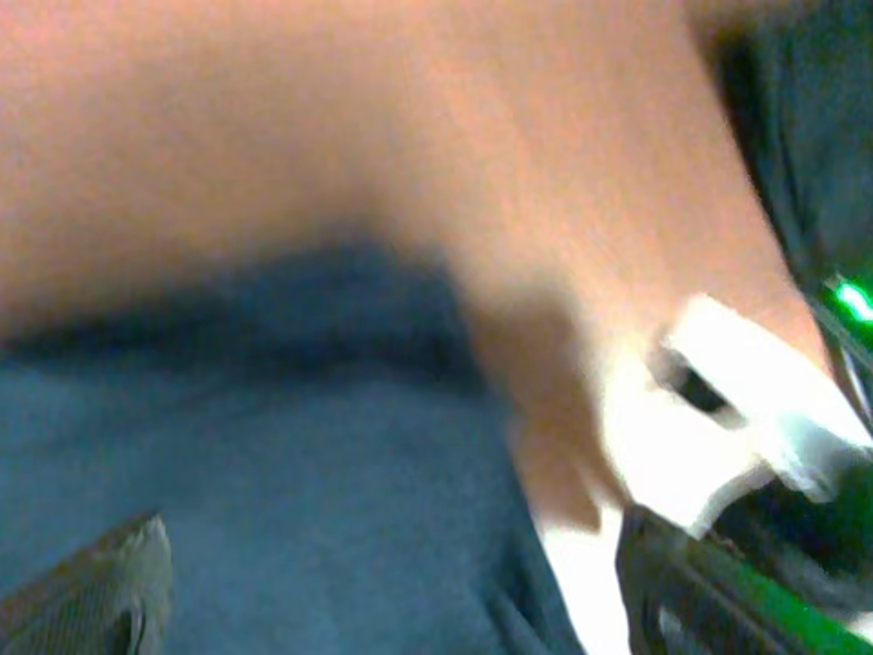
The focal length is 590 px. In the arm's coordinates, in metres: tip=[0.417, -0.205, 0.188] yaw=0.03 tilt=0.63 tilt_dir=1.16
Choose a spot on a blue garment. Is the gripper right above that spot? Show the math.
Blue garment: at (273, 408)
Where the gripper would land: (273, 440)
Error right in the picture ~ -0.001 m
Error up in the picture ~ 0.015 m
Picture right, in the arm's axes = (cos(yaw), sin(yaw)) = (cos(0.03), sin(0.03)) = (1.000, 0.030)
Picture up, in the arm's axes = (-sin(yaw), cos(yaw)) = (-0.030, 1.000)
Move = error right * picture right + error up * picture up = -0.001 * (1.000, 0.030) + 0.015 * (-0.030, 1.000) = (-0.001, 0.015) m
Goal = tip + move = (0.417, -0.205) + (-0.001, 0.015) = (0.416, -0.190) m
Distance to move = sqrt((-0.001)**2 + 0.015**2) = 0.015 m
Lined up (within 0.02 m)? 0.015 < 0.02, so yes
